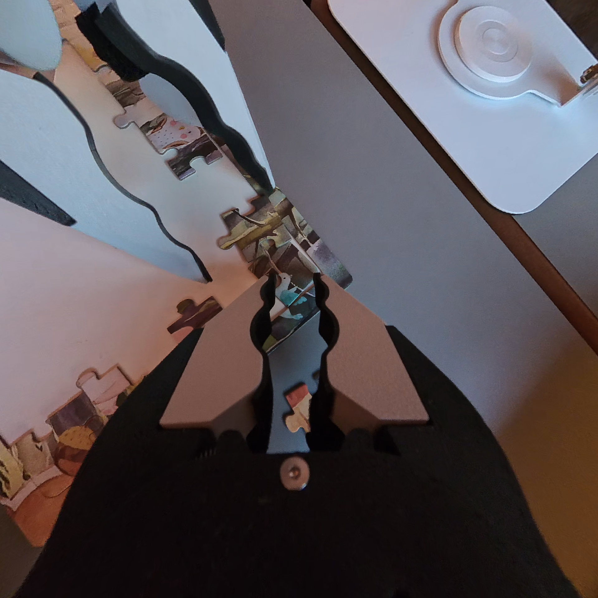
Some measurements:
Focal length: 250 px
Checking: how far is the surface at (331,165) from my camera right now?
6.7in.
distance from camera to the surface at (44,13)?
2.9in.
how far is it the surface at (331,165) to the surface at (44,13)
5.4in.
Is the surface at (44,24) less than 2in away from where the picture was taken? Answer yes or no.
No.
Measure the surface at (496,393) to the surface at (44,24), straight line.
10.4in.
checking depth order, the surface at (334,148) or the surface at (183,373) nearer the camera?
The surface at (183,373).
